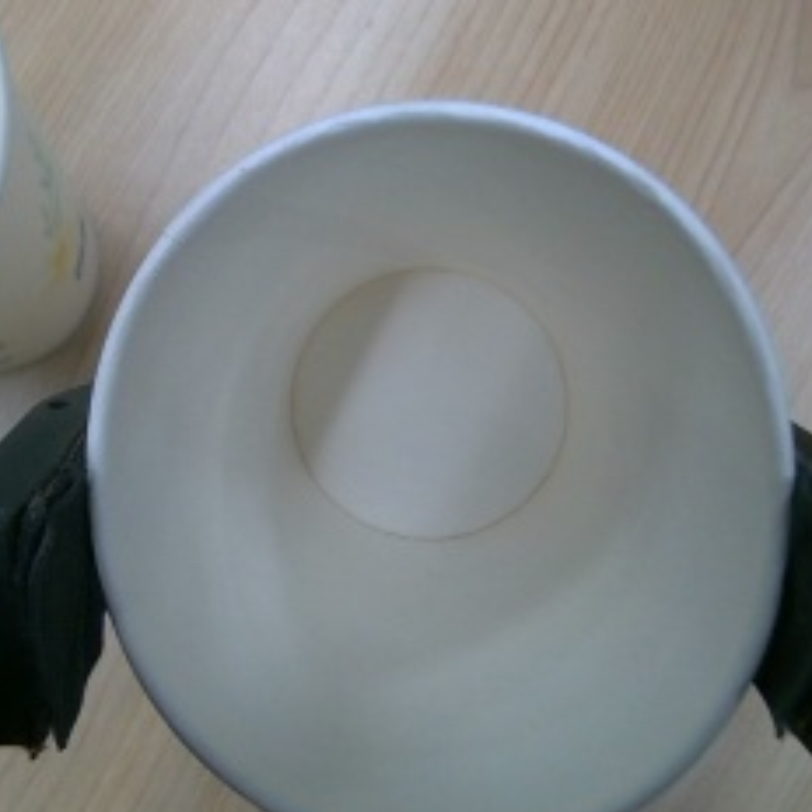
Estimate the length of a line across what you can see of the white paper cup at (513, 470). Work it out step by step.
Real size: about 7.2 cm
Endpoints: (92, 470), (789, 470)
Size in pixels = 789 - 92 = 697 px
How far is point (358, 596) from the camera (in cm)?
11.2
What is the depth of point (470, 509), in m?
0.132
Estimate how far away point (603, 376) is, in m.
0.104
